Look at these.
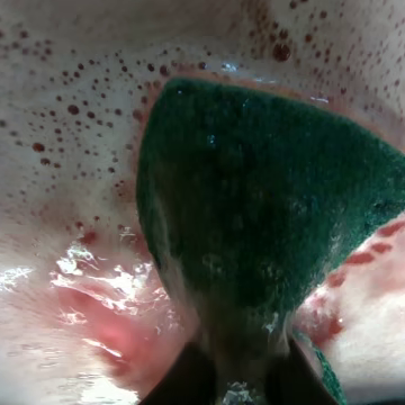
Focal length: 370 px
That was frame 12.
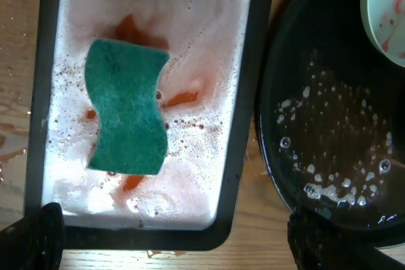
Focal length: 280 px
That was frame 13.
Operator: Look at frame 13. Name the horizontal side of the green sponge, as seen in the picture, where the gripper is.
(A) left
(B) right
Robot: B
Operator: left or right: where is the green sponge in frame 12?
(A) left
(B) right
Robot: B
